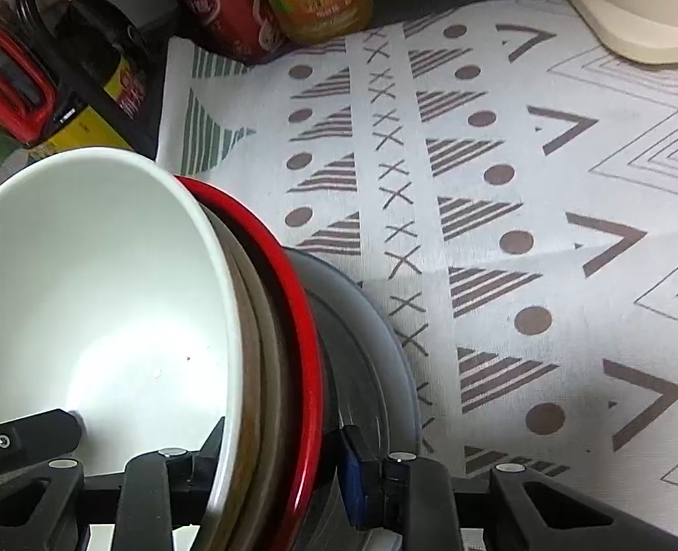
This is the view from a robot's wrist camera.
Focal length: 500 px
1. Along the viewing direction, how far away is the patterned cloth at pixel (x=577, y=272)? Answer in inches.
9.2
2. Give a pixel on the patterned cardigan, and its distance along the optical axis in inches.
No patterned cardigan visible
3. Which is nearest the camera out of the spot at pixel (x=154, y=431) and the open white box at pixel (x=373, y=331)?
Open white box not visible
